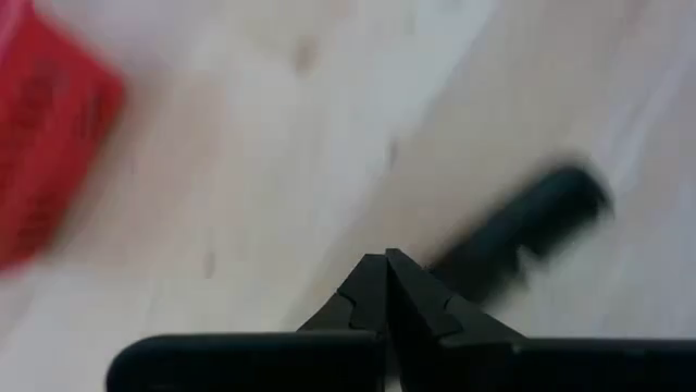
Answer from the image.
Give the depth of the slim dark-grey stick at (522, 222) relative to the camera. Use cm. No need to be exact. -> 13
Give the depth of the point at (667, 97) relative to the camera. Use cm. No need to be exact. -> 13
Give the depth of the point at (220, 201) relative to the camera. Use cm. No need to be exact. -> 15
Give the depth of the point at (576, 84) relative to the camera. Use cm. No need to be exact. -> 13
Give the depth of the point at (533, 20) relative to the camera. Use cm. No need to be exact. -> 13
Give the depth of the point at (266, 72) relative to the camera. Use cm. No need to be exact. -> 14
